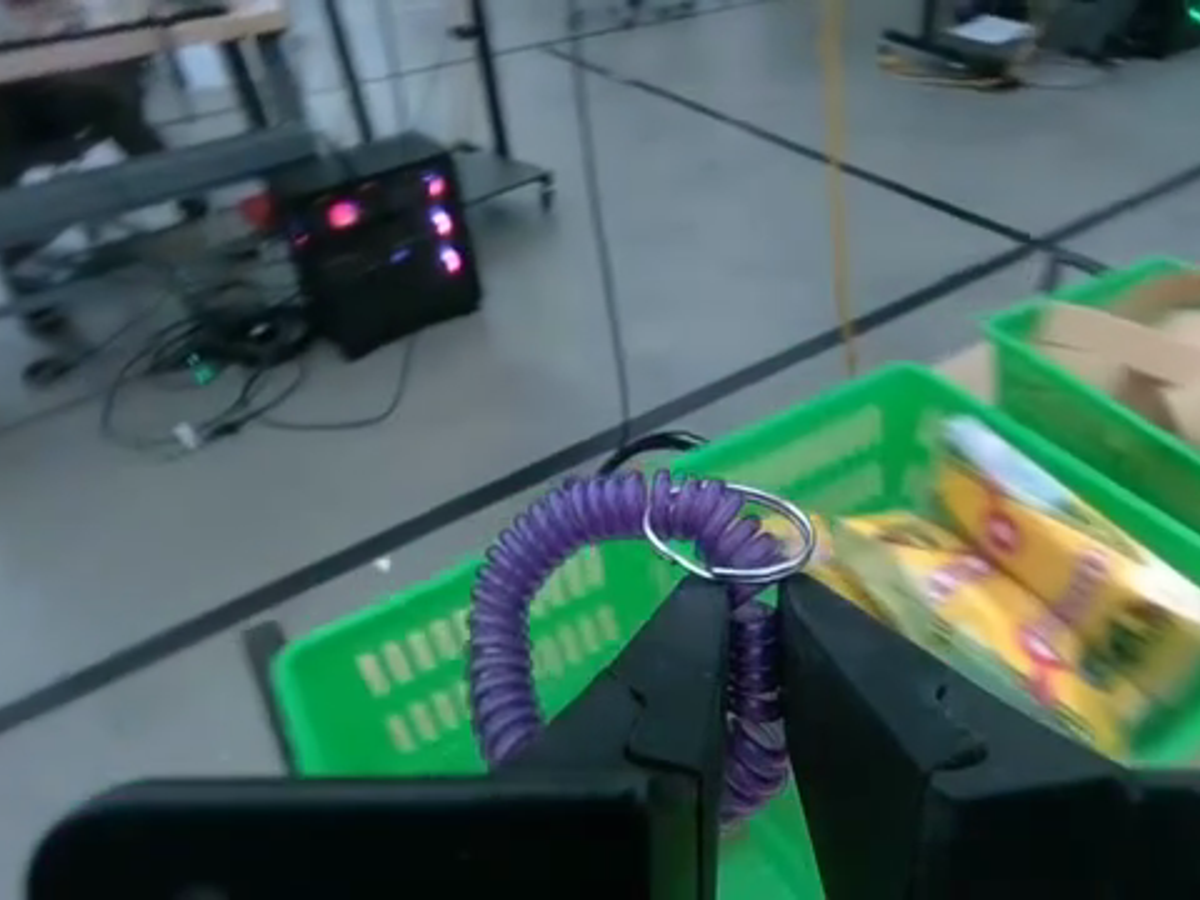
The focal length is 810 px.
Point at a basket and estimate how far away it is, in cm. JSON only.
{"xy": [838, 453], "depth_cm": 30.3}
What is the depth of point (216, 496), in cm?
175.3
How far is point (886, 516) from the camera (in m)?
0.257
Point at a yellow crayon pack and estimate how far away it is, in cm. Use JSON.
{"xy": [1146, 616], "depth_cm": 22.3}
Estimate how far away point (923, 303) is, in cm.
226.0
